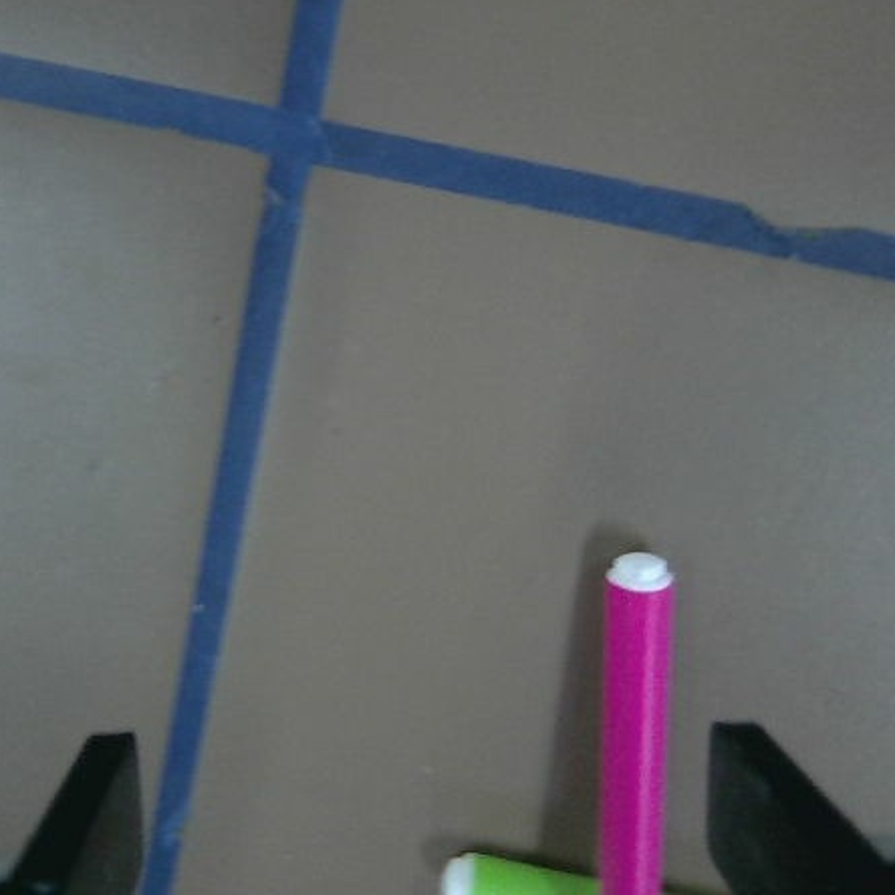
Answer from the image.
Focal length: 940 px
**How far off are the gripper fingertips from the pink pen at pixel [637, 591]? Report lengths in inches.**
approx. 3.6 inches

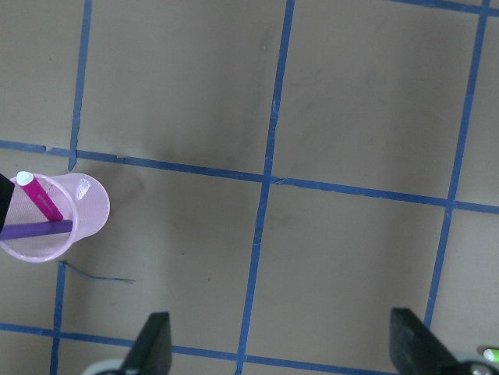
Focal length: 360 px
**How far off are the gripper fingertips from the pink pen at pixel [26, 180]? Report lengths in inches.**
approx. 11.9 inches

